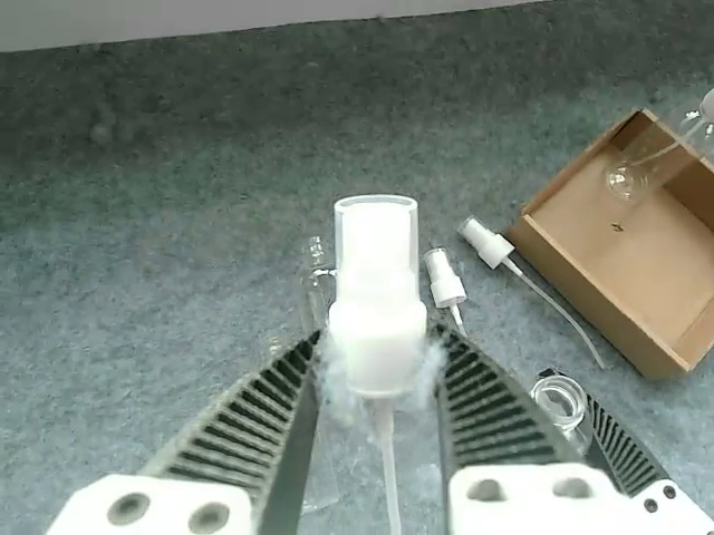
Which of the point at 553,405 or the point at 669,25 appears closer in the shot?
the point at 553,405

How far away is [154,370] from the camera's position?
0.33 meters

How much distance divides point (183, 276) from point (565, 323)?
0.28 metres

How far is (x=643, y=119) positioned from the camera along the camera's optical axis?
0.42 meters

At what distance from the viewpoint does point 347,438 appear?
33.5cm

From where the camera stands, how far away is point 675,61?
499 mm

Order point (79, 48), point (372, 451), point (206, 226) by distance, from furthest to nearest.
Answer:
1. point (79, 48)
2. point (206, 226)
3. point (372, 451)

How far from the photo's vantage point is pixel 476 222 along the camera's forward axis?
39.3cm

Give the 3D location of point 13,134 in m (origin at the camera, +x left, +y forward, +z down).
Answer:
(0.257, 0.378, -0.099)

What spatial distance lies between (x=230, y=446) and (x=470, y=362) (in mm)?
52

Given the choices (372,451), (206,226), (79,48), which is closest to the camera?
(372,451)

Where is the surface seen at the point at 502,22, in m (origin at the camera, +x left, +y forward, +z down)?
(-0.139, 0.482, -0.232)

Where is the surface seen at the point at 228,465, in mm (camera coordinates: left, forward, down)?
(22, 88, 35)

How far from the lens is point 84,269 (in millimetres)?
350

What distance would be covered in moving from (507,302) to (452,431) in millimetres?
306

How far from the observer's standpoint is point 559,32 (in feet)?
1.60

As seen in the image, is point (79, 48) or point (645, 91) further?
point (645, 91)

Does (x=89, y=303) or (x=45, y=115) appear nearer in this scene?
(x=89, y=303)

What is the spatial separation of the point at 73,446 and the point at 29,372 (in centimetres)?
5.6

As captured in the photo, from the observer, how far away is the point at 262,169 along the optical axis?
1.299 ft

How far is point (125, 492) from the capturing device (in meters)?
0.08

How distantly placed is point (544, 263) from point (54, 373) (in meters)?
0.35

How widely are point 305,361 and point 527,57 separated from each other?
45.2cm
